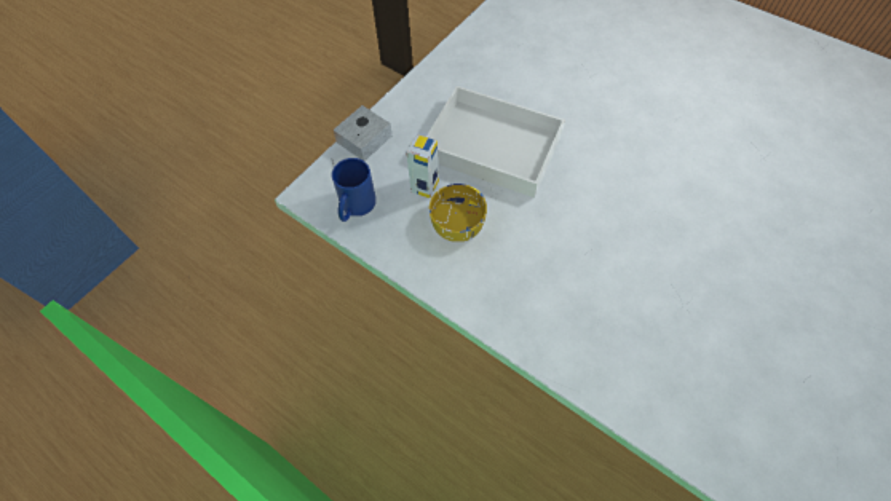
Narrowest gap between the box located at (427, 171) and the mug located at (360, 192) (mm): 66 mm
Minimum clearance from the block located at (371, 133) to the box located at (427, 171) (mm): 107 mm
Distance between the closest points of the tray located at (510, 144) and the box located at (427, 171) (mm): 36 mm
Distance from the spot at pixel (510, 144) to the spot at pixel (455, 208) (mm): 184 mm
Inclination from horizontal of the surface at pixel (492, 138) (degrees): 0°
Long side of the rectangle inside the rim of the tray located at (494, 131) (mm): 220 mm
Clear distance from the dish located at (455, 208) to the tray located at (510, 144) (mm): 49 mm
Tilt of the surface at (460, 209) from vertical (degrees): 90°
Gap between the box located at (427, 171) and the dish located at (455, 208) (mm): 17 mm
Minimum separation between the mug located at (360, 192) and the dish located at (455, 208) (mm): 105 mm
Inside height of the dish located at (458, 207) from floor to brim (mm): 36 mm
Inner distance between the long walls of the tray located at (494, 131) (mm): 157 mm
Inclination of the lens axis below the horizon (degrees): 62°
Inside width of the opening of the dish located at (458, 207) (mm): 97 mm
